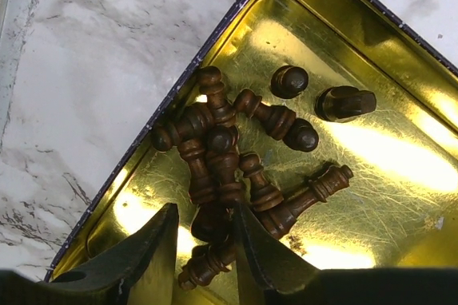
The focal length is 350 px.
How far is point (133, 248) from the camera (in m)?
0.09
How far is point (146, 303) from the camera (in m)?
0.08
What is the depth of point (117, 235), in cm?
18.9
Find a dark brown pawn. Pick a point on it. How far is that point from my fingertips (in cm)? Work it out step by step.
Where the fingertips would meet: at (205, 210), depth ≈ 14.9 cm
Dark brown pawn: at (264, 192), depth ≈ 16.5 cm
Forward = object depth - fingertip depth = 16.5 - 14.9 = 1.6 cm
Right of the fingertips ≈ 2.7 cm
Down from the fingertips ≈ -0.6 cm
Total distance = sqrt(forward^2 + right^2 + down^2) = sqrt(1.6^2 + 2.7^2 + (-0.6)^2) = 3.2 cm
